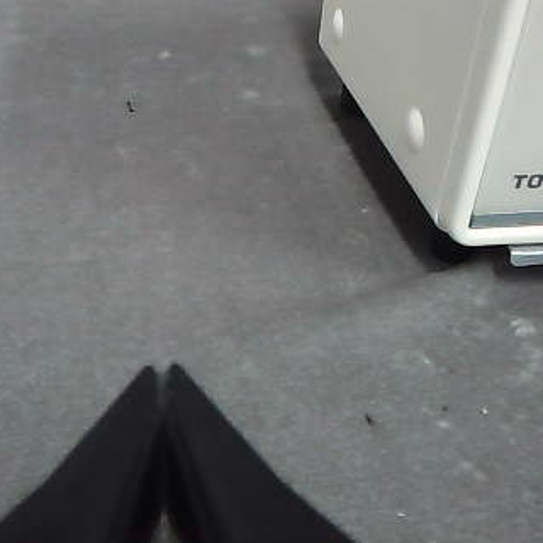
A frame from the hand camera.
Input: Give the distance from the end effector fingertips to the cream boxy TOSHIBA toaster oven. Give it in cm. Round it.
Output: ~20 cm
